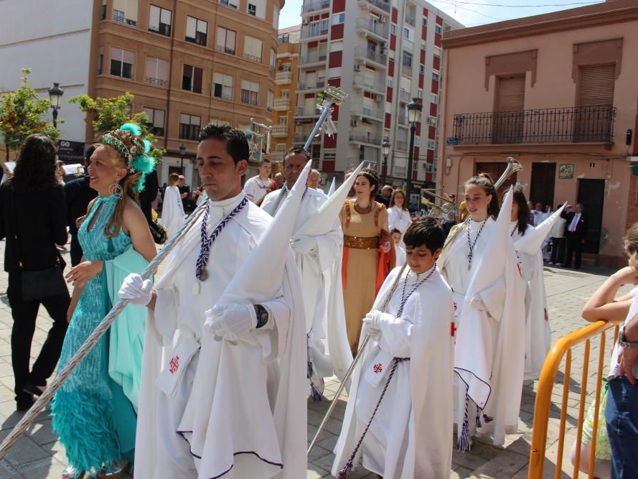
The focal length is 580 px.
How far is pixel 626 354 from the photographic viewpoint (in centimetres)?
213

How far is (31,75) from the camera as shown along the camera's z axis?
3662 centimetres

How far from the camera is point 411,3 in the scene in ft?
171

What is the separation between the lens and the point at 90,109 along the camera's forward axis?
2264 cm

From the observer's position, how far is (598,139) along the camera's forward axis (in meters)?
19.3

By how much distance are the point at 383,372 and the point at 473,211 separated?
1838 mm

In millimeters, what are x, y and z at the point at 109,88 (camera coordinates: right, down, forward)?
(-11773, -8465, 32363)

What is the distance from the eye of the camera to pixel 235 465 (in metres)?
2.47

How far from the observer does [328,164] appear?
48781 millimetres

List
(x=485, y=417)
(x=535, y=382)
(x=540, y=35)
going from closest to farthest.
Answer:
(x=485, y=417) → (x=535, y=382) → (x=540, y=35)

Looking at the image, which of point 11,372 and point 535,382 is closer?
point 11,372

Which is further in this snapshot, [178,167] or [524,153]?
[178,167]

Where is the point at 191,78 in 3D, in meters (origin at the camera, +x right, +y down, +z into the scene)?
(-7.94, -9.98, 35.89)

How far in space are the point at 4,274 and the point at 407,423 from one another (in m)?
8.28

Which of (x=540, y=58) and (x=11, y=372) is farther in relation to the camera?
(x=540, y=58)

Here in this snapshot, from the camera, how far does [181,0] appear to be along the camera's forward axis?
34912mm

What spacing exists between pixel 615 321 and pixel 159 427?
7.61 ft

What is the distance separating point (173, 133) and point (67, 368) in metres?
34.2

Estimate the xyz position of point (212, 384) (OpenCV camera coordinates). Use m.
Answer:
(-0.44, 0.60, 2.38)

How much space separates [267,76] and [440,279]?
38.2m

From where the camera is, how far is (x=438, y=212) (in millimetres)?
5901

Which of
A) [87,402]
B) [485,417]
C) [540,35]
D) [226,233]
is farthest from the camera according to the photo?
[540,35]

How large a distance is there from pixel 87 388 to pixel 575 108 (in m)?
20.1
